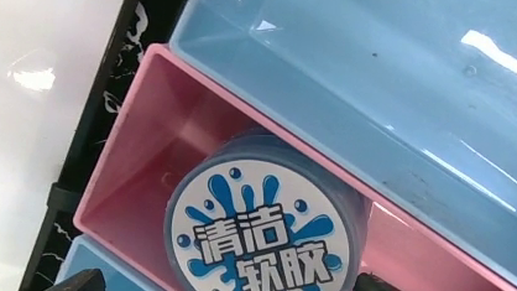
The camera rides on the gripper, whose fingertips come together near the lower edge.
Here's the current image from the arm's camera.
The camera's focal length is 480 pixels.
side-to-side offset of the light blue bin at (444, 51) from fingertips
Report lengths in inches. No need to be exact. right by 3 in
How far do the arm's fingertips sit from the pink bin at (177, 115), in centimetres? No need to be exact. 8 cm
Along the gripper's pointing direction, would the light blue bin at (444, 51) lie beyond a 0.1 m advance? no
